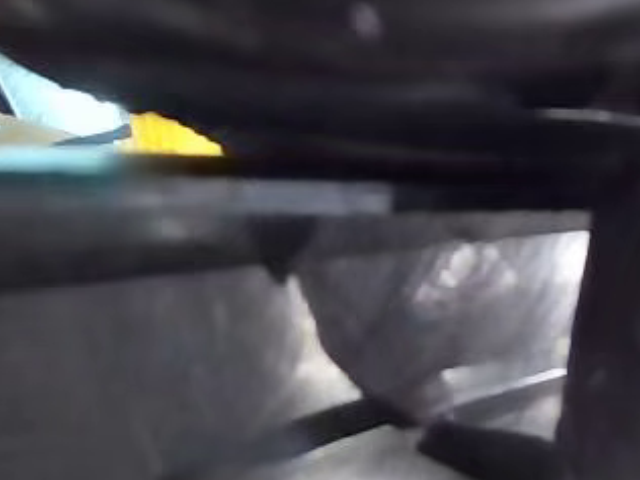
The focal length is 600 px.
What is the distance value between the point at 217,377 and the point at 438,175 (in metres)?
0.039

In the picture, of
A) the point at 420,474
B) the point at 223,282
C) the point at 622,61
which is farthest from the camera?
the point at 420,474

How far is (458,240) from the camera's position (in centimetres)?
8.1

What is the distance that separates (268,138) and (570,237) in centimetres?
4.7

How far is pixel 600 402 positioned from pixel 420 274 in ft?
0.100

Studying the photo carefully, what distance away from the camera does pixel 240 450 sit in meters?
0.089

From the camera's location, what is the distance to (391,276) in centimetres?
8.2

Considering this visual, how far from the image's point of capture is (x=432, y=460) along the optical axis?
96 millimetres

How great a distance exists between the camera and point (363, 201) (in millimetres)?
74

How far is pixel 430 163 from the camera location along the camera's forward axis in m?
0.070

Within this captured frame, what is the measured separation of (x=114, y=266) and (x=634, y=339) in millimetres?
56

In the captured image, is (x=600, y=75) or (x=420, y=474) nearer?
(x=600, y=75)

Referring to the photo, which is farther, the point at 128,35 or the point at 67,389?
the point at 67,389

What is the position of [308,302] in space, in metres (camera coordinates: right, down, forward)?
(-0.001, 0.008, 0.081)

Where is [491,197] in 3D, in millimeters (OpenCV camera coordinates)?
(22, -6, 76)

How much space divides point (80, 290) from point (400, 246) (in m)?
0.037

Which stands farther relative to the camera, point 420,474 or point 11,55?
point 420,474

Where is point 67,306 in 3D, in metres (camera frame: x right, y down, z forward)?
(-0.027, 0.008, 0.074)

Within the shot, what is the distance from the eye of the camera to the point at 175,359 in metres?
0.080

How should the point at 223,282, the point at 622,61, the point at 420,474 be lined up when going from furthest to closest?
the point at 420,474
the point at 223,282
the point at 622,61

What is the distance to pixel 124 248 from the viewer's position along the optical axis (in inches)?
2.80

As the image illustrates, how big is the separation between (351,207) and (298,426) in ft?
0.118

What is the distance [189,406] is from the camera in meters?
0.083
